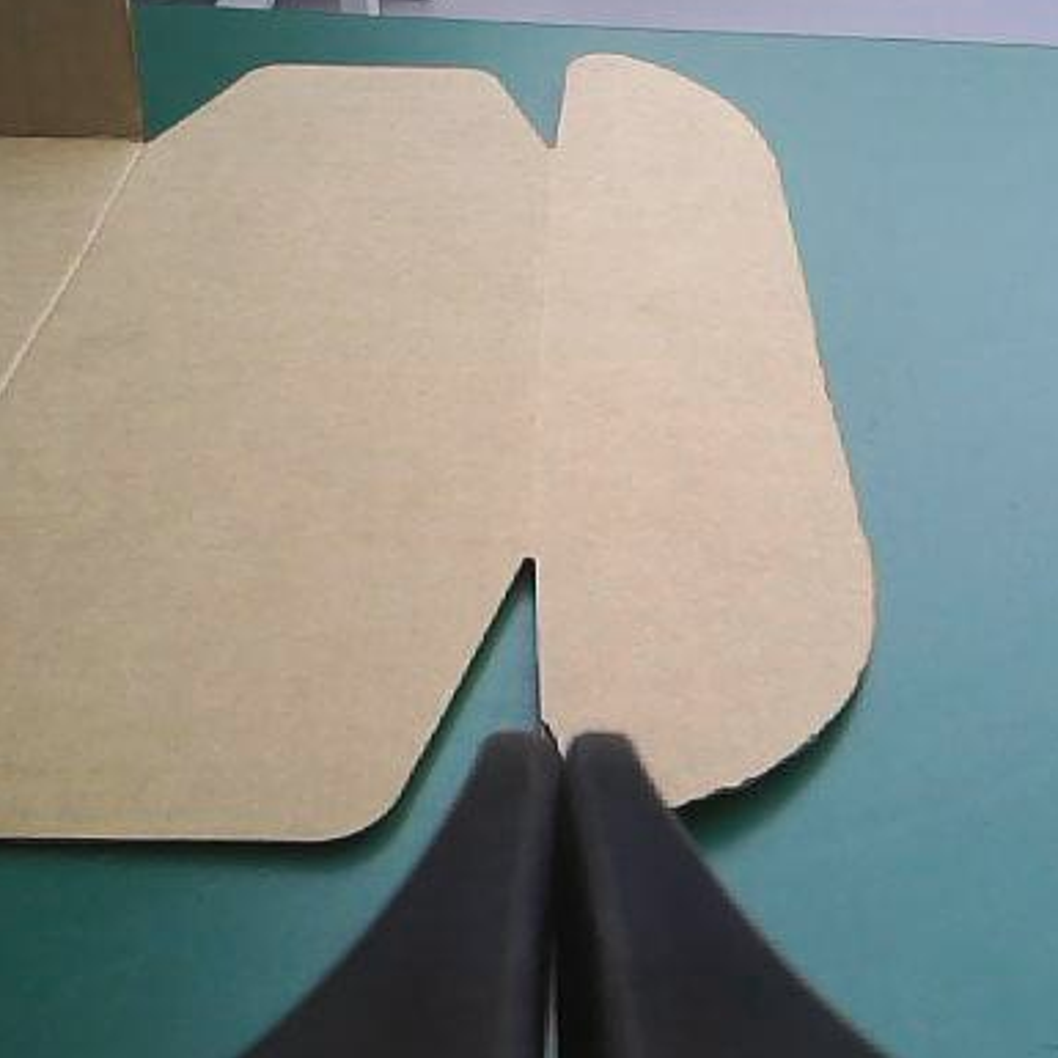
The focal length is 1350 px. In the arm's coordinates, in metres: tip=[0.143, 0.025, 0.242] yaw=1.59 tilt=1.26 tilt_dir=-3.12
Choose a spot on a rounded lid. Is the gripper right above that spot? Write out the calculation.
Rounded lid: at (353, 399)
Going straight down, the gripper lands: below the picture
Error right in the picture ≈ -0.063 m
Error up in the picture ≈ 0.290 m
Picture right, in the arm's axes = (cos(yaw), sin(yaw)) = (cos(1.59), sin(1.59)) = (-0.019, 1.000)
Picture up, in the arm's axes = (-sin(yaw), cos(yaw)) = (-1.000, -0.019)
Move = error right × picture right + error up × picture up = -0.063 × (-0.019, 1.000) + 0.290 × (-1.000, -0.019) = (-0.289, -0.069) m
New position = tip + move = (0.143, 0.025) + (-0.289, -0.069) = (-0.146, -0.044) m
Length of the move = √((-0.289)² + (-0.069)²) = 0.297 m
Lined up (within 0.02 m)? 0.297 ≥ 0.02, so no
